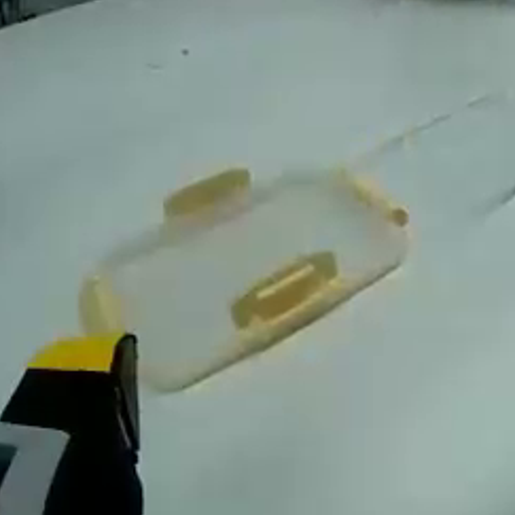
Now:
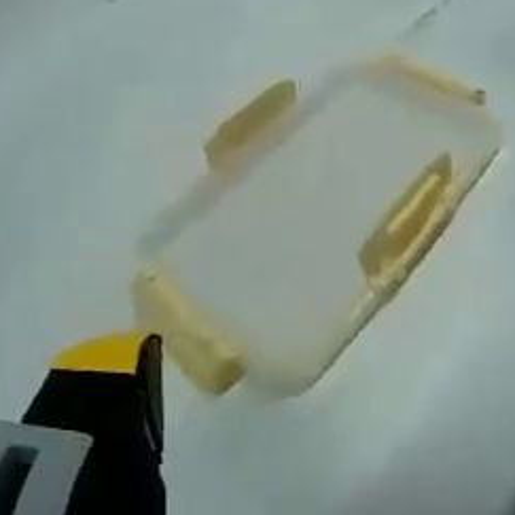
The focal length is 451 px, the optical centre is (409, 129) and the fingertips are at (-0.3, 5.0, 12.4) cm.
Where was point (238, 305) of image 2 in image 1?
[148, 321]
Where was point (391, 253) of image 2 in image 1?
[262, 314]
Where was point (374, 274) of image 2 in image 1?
[242, 326]
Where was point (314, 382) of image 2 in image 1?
[183, 389]
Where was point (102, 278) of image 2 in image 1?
[62, 278]
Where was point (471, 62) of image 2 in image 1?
[416, 187]
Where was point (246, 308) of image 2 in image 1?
[152, 325]
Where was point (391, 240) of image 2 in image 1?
[260, 304]
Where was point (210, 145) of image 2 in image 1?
[169, 203]
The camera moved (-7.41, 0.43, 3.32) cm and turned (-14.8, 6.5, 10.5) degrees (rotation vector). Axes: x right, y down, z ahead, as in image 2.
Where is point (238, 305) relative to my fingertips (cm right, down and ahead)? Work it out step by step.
Match in image 1: (148, 321)
Lens distortion: too large to triangulate
Depth by eye: about 17.0 cm
Right of the camera: about -7.2 cm
Down from the camera: about 7.4 cm
From the fingertips = (right, down, depth) - fingertips = (-7.2, 7.4, 17.0) - (-0.3, 5.0, 12.4) = (-6.9, 2.4, 4.6) cm
Between the fingers? no
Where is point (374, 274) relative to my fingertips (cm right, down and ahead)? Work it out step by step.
Match in image 1: (242, 326)
Lens distortion: too large to triangulate
Depth by eye: about 16.6 cm
Right of the camera: about -1.3 cm
Down from the camera: about 5.6 cm
From the fingertips = (right, down, depth) - fingertips = (-1.3, 5.6, 16.6) - (-0.3, 5.0, 12.4) = (-1.0, 0.6, 4.2) cm
Between the fingers? no
